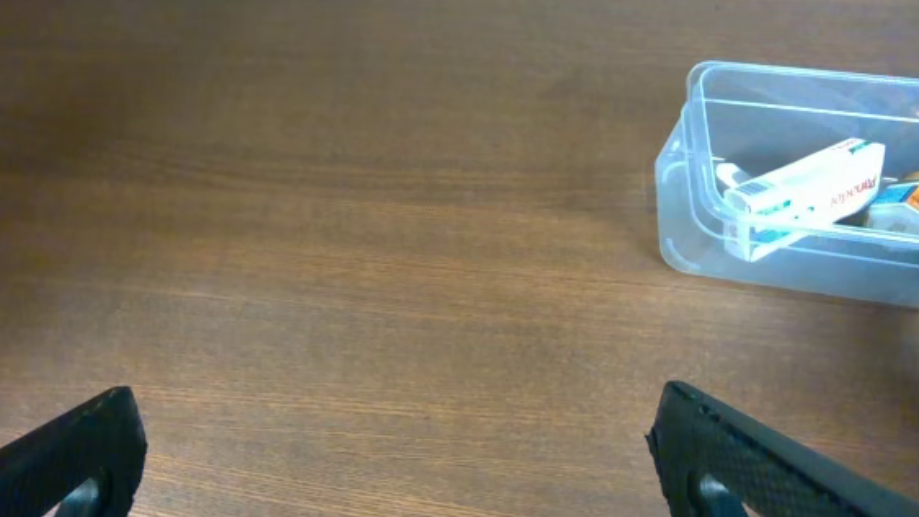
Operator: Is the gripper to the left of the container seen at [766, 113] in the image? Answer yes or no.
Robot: yes
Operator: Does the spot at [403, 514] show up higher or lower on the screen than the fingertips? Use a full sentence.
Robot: The spot at [403, 514] is lower in the shot.
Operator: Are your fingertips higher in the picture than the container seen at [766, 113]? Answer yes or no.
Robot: No.
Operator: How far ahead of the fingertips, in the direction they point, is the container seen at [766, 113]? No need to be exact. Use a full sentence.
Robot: Measured along the approach axis, the fingertips are short of the container seen at [766, 113] by 32 centimetres.
